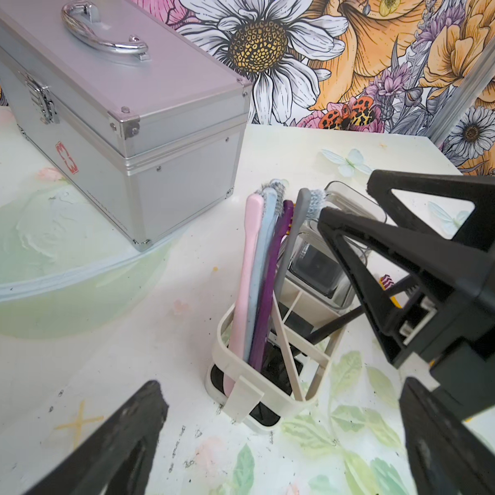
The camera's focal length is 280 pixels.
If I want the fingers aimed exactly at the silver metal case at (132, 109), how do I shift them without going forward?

Just 0.122 m to the left and 0.075 m up.

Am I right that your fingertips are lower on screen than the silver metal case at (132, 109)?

Yes.

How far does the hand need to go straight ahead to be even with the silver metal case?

Roughly 0.182 m.

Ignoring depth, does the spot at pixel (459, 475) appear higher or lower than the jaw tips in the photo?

The spot at pixel (459, 475) is lower in the photo.

